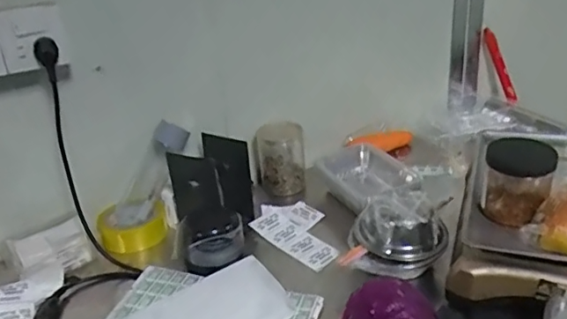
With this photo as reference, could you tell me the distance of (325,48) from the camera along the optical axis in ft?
4.500

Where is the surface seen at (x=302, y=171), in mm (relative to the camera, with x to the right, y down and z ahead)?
(36, 23, 1036)

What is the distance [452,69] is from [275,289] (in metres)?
0.737

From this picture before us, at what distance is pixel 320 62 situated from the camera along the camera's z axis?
139.4cm

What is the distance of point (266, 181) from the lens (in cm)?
103.9

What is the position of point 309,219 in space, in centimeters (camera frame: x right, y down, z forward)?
(4.5, 10.4, 94.2)

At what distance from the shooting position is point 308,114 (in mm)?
1461

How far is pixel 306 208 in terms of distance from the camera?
3.187 ft

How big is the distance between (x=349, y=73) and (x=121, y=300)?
89.9 centimetres

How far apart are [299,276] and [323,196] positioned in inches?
9.70

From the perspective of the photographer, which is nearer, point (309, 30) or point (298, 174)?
point (298, 174)

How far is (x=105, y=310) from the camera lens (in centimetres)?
76.4

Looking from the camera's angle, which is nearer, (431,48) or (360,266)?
(360,266)

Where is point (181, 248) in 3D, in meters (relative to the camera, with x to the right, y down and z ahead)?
(-0.157, 0.136, 0.839)

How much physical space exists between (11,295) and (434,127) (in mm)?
915

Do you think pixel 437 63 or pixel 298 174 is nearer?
pixel 298 174

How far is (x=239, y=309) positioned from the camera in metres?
0.706

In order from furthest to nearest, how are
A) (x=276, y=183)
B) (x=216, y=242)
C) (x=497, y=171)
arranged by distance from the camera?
(x=276, y=183) → (x=216, y=242) → (x=497, y=171)

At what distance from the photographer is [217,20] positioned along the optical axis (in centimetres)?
107.7

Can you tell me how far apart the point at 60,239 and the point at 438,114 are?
839mm

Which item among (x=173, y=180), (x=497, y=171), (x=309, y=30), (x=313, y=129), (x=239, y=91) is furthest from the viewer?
(x=313, y=129)

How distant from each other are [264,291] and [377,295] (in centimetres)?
17.7

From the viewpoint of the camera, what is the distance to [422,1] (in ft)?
4.164
